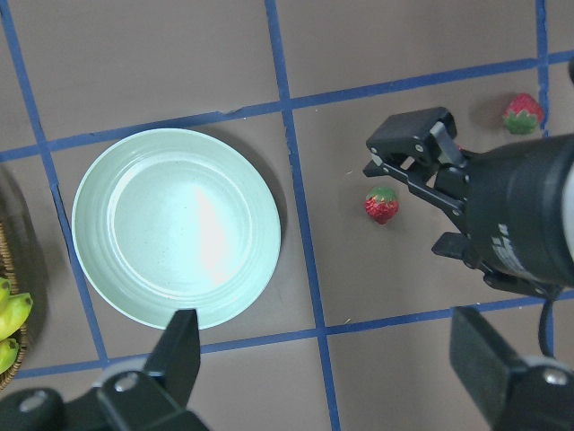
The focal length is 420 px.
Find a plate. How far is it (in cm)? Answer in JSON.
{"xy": [176, 229], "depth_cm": 41.8}
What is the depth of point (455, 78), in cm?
38.9
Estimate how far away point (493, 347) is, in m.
0.115
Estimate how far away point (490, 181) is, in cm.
21.3
